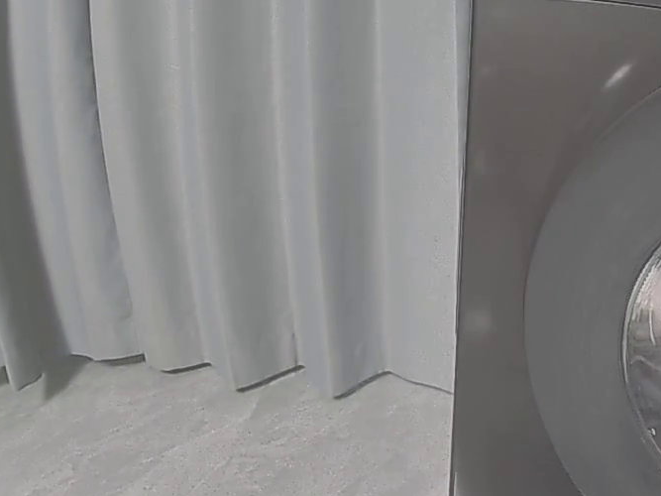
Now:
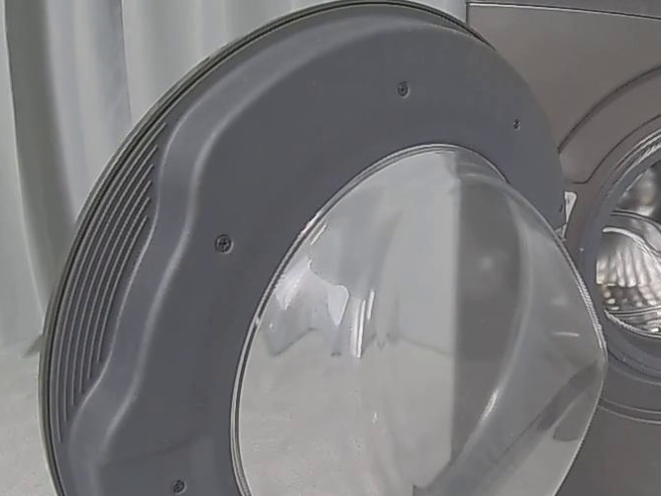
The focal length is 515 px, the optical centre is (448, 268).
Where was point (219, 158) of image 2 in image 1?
moved
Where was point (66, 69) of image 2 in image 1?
[39, 70]
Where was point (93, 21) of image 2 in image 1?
[67, 18]
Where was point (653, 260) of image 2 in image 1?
out of view
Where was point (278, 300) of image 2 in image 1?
moved
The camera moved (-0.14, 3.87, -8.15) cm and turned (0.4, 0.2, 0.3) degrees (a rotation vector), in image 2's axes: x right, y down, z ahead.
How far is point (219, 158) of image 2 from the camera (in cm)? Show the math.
Same point in image 1: it moved, so can't triangulate
Depth by eye ≈ 21.0 cm
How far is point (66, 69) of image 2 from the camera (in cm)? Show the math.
Same point in image 1: (39, 70)
Lens distortion: too large to triangulate
Depth by eye ≈ 85.2 cm
